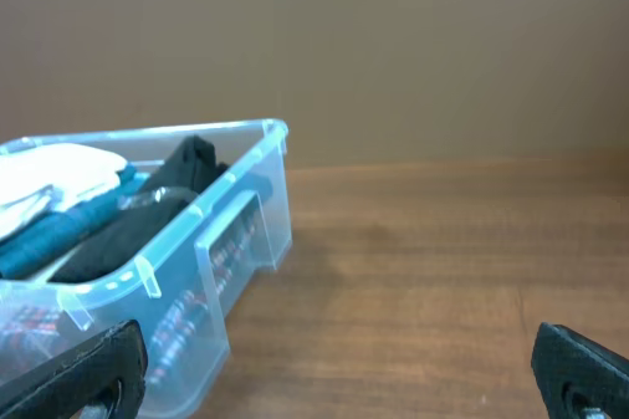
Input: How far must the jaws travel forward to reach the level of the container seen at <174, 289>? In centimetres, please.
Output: 13.7
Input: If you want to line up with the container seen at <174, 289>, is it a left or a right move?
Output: left
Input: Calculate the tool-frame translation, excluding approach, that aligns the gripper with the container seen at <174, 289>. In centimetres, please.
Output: left 11.3, then down 9.2
